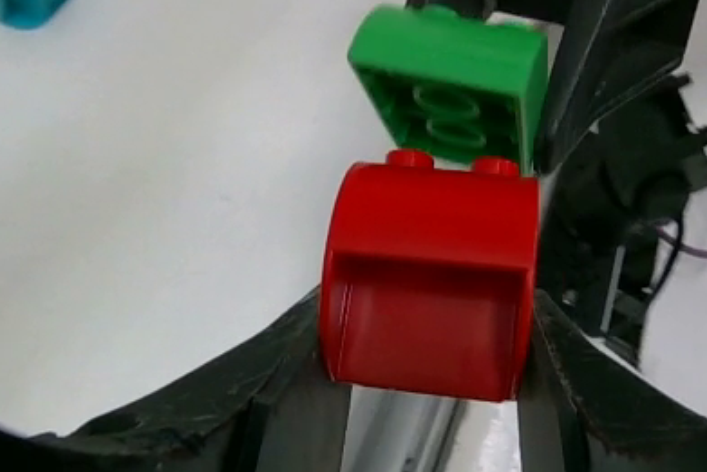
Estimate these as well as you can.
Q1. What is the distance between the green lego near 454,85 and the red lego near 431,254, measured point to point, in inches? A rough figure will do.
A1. 1in.

